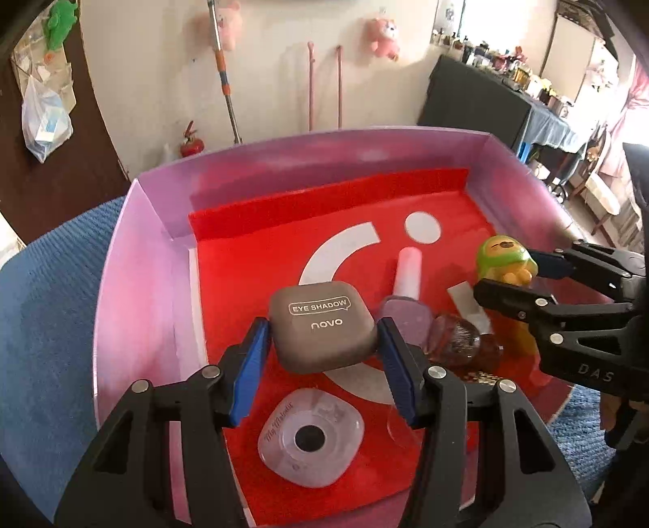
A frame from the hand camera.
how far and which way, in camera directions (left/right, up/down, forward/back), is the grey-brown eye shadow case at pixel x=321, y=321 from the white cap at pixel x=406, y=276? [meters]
Left 0.054m, down 0.016m, back 0.047m

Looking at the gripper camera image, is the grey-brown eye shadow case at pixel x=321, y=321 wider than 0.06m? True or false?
False

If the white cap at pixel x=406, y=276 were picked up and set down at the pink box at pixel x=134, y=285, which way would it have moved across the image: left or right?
Left

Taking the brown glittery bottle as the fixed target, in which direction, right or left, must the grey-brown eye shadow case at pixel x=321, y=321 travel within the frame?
Right

